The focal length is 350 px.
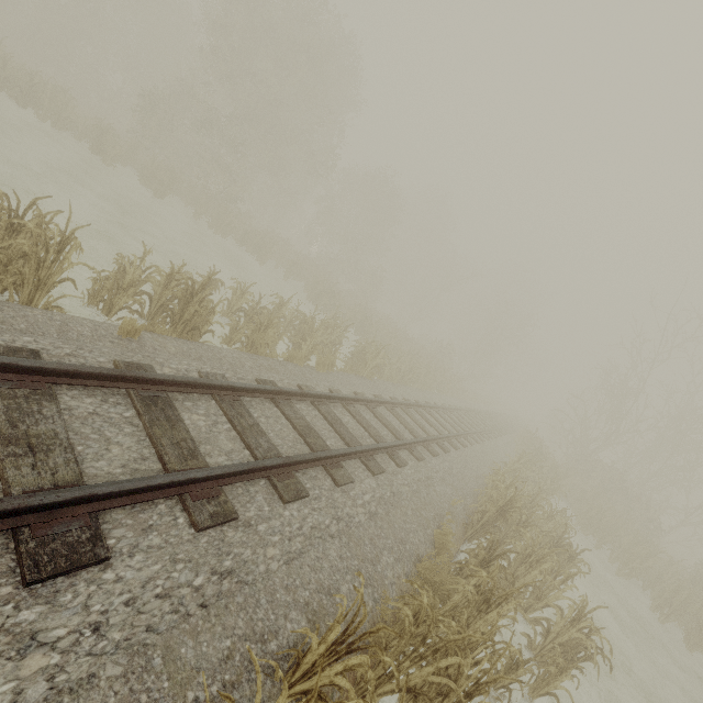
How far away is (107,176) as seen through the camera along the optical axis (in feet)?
54.1

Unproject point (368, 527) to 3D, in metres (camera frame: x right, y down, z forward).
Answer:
(0.25, 2.63, 5.24)

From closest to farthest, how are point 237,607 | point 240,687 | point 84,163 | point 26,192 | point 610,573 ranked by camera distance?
1. point 240,687
2. point 237,607
3. point 26,192
4. point 610,573
5. point 84,163

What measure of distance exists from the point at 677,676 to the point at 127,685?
49.7 feet

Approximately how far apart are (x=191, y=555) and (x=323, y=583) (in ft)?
5.13

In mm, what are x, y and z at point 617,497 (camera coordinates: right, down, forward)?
(17418, 9517, 22984)

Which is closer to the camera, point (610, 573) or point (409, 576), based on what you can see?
point (409, 576)

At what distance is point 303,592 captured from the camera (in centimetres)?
360

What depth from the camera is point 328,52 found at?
65.7ft

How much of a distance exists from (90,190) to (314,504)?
15.1 meters

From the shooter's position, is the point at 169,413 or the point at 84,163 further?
the point at 84,163

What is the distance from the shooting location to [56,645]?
6.89ft

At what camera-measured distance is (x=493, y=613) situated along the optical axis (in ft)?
14.3

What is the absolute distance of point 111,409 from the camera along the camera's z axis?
12.4ft

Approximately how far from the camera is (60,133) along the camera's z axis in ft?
56.6

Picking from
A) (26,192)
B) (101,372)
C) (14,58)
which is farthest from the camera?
(14,58)

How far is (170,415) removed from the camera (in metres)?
4.20

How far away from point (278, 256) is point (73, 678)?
76.1ft

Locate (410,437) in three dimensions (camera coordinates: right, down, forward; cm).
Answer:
(160, 235, 959)

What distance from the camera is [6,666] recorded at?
1916 millimetres

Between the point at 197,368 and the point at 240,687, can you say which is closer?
the point at 240,687
